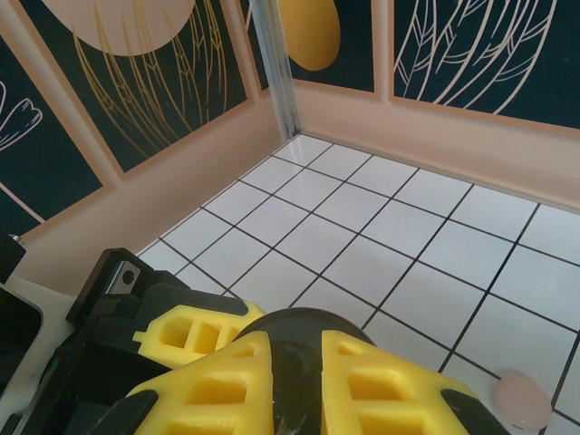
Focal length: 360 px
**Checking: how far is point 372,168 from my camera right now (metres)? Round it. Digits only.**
0.69

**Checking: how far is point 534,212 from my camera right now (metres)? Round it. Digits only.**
0.54

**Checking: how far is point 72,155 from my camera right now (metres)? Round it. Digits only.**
0.57

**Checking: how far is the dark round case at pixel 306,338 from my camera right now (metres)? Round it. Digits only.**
0.10

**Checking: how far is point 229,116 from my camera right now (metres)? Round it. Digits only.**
0.77

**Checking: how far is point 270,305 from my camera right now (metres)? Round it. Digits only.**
0.51

